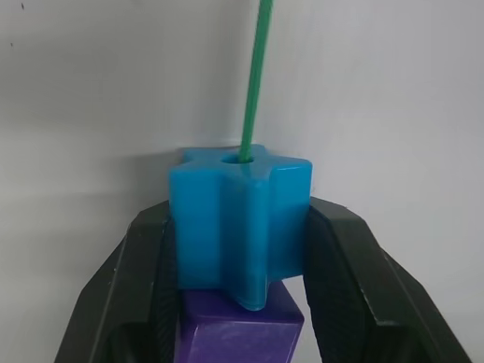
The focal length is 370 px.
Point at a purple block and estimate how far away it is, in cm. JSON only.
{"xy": [234, 352], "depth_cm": 8.5}
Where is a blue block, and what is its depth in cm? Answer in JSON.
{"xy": [238, 214], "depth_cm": 7.8}
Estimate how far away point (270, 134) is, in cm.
10.5
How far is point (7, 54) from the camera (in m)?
0.092
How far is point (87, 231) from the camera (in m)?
0.109
